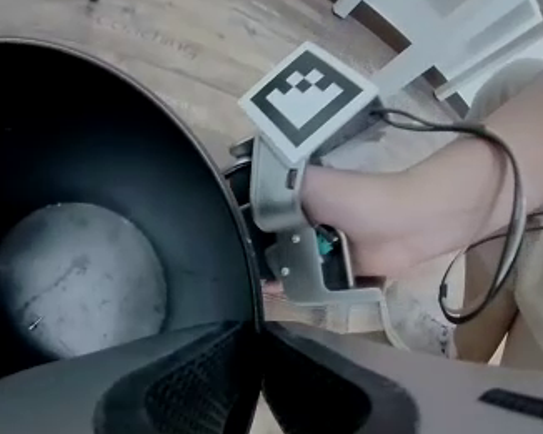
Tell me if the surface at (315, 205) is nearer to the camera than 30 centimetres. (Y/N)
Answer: Y
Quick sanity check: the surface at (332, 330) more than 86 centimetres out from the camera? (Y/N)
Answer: N
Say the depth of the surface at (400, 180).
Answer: 13.4 centimetres
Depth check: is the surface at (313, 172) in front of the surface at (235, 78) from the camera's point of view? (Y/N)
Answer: Y
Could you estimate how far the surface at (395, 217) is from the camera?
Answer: 13.3 centimetres
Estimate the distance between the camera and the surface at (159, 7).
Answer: 39.0 centimetres
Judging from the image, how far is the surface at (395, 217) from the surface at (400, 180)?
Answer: 2.1 centimetres
